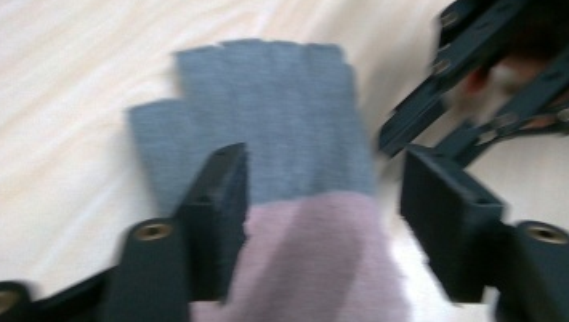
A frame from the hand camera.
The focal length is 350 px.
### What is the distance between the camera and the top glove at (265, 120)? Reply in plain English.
The top glove at (265, 120) sits about 182 millimeters away.

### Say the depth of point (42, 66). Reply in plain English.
The depth is 186 millimeters.

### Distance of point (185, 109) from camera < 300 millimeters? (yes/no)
Yes

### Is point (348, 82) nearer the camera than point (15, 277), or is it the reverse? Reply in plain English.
Point (15, 277) is closer to the camera.

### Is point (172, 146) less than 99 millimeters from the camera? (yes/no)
No

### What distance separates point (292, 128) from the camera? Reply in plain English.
About 182 millimeters.

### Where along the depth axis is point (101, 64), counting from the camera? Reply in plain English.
It's 193 millimeters away.

